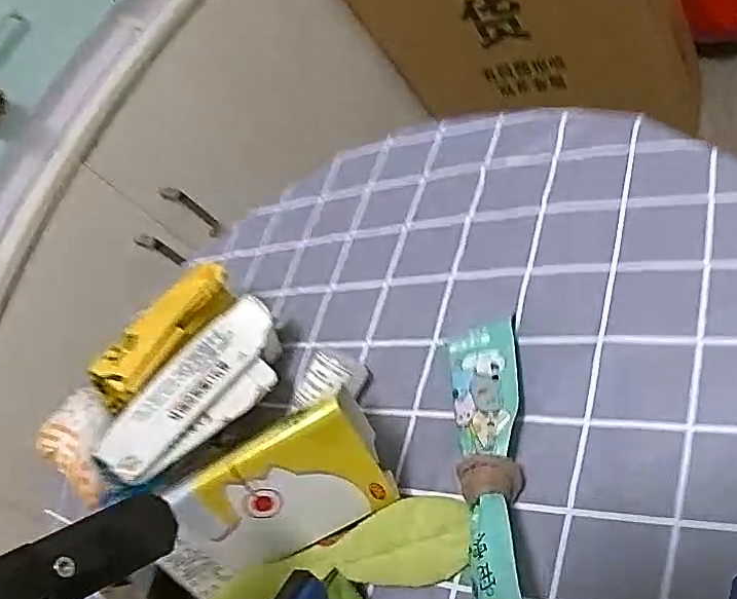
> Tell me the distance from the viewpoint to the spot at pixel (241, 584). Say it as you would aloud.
twenty-two centimetres
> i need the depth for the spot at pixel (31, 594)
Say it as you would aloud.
twelve centimetres
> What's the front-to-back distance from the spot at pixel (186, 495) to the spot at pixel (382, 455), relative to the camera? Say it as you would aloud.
five centimetres
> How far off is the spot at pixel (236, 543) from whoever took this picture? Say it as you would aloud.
twenty-two centimetres
